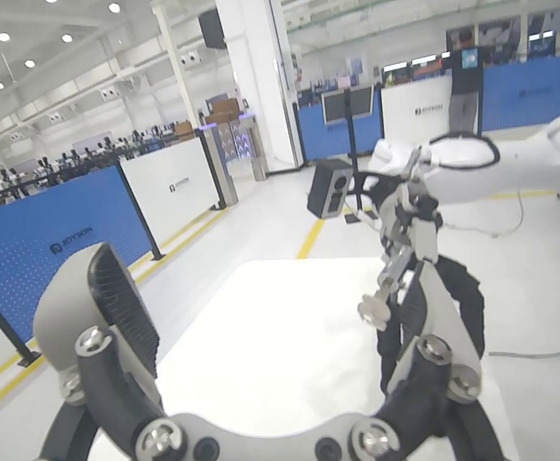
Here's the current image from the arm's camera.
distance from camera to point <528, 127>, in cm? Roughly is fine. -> 363 centimetres.
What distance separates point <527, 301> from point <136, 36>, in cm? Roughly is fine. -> 694 centimetres.
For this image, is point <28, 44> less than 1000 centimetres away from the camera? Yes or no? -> Yes.
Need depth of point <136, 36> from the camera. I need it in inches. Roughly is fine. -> 213 inches.
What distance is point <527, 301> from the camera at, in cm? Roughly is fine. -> 144 centimetres.
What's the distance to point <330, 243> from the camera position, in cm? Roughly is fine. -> 249 centimetres.
